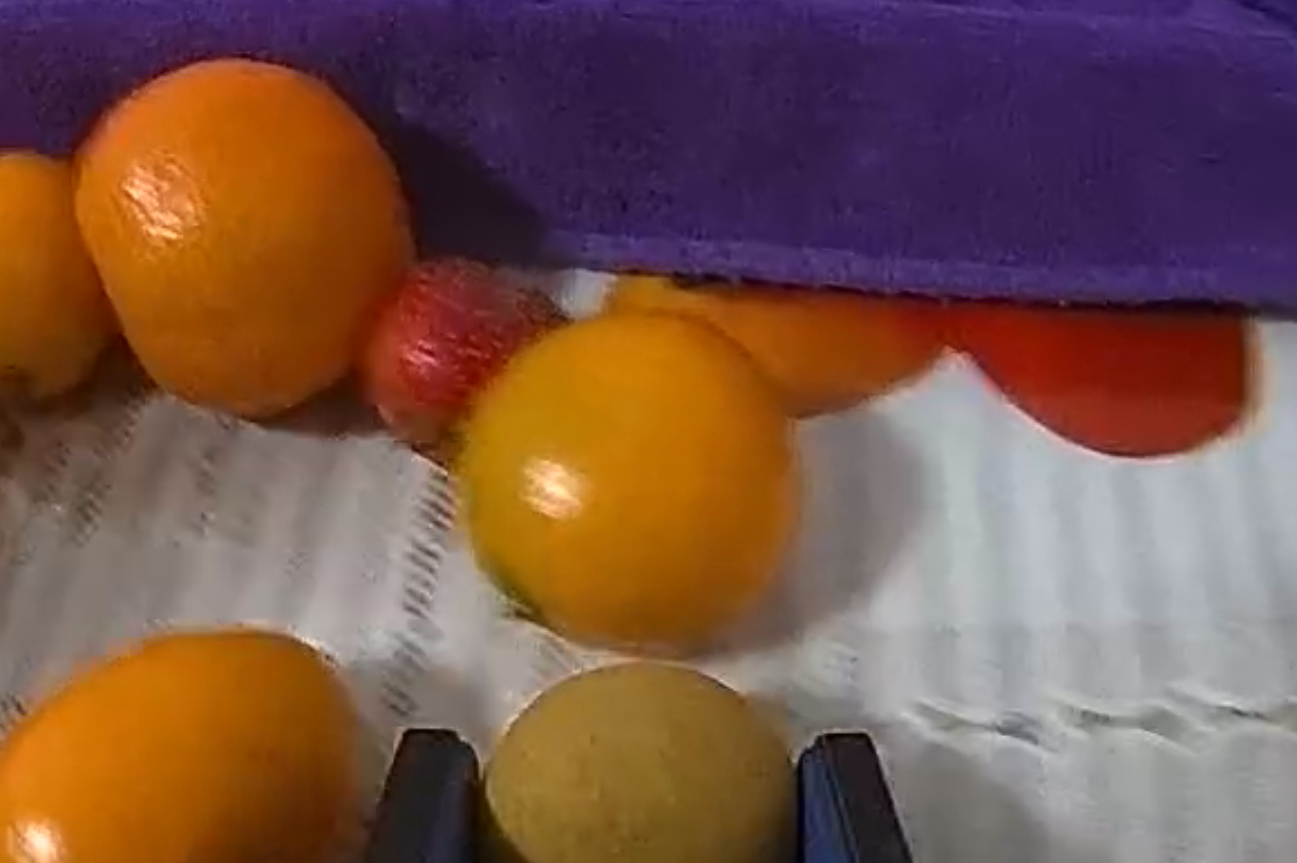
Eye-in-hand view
### In terms of real-world dimensions, which object is larger, the rounder orange at (627, 481) or the small yellow-green fruit at (638, 839)?
(A) the rounder orange (B) the small yellow-green fruit
(A)

### To bring the oval orange at (157, 843) to the small yellow-green fruit at (638, 839), should the robot move it toward the left or the right side of the image?
(A) left (B) right
(B)

### The strawberry at (459, 340) is the goal; which way does the small yellow-green fruit at (638, 839) move relative to the camera: farther or closer?
(A) farther (B) closer
(A)

### For the oval orange at (157, 843) to end up at the rounder orange at (627, 481), does it shift right or left?
(A) right (B) left
(A)

### In camera-relative terms, what left/right, up/down and forward/back movement carries the strawberry at (459, 340) to the position of the oval orange at (157, 843)?
(A) 2cm to the left / 4cm up / 4cm back (B) 2cm to the left / 4cm down / 4cm back (C) 2cm to the right / 4cm up / 4cm back (D) 2cm to the right / 4cm down / 4cm back
(B)

### The rounder orange at (627, 481) remains still. In the picture, must the strawberry at (459, 340) travel down or up to get to it?
(A) down (B) up
(A)

